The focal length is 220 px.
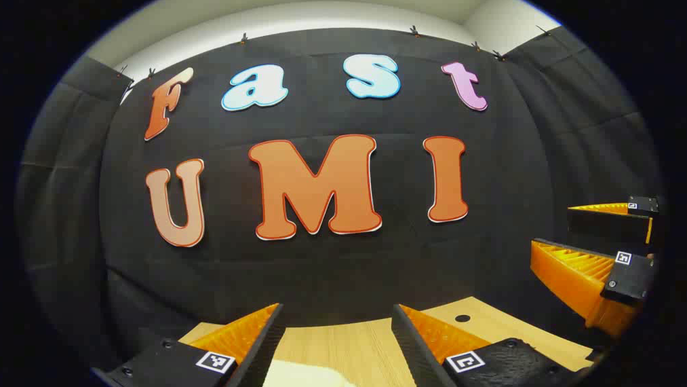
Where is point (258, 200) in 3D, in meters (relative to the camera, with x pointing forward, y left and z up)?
(0.502, 0.209, -0.017)

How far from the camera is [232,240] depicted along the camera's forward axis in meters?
0.495

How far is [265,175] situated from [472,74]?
825mm

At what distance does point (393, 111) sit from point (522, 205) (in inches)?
20.70

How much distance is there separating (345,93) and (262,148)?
27.0 centimetres

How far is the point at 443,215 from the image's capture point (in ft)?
1.835

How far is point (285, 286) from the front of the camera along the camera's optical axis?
0.510m

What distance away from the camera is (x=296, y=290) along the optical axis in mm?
513

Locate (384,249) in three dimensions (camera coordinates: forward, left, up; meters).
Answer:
(0.550, -0.109, -0.167)

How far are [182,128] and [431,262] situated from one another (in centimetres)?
84.4

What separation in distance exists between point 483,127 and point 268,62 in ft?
2.301

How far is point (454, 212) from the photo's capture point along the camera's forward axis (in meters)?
0.563

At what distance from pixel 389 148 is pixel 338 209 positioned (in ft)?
0.719

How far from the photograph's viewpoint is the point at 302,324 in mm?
519

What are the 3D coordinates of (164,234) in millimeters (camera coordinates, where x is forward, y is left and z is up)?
(463, 523, -119)

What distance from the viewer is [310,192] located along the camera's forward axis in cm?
50.8

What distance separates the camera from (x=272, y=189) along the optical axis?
0.499 meters

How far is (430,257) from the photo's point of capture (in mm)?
564
